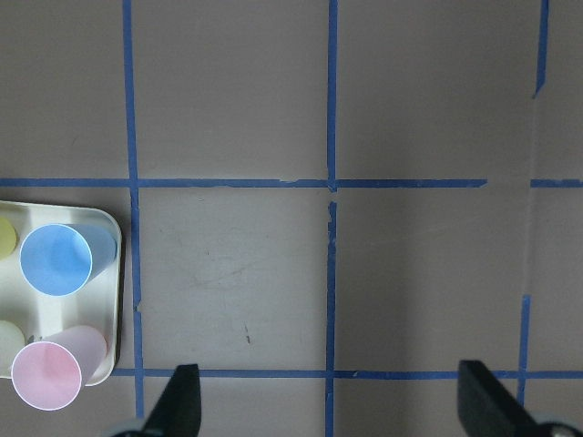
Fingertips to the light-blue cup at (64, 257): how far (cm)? About 43.9 cm
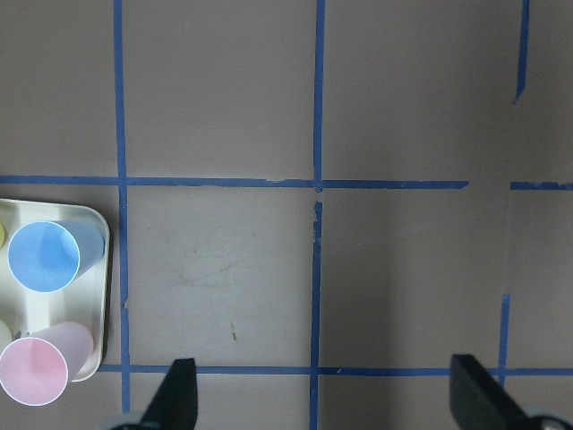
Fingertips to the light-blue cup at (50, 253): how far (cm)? About 44.1 cm
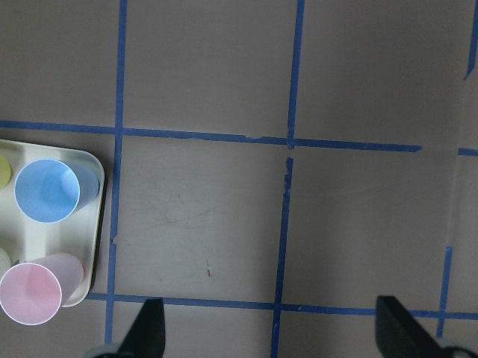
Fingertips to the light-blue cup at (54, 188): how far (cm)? About 40.5 cm
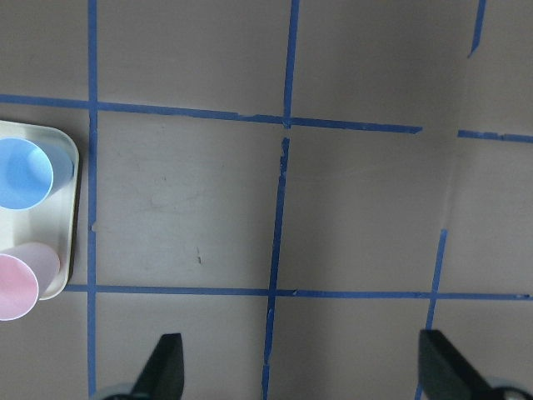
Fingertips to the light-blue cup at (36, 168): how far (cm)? About 39.3 cm
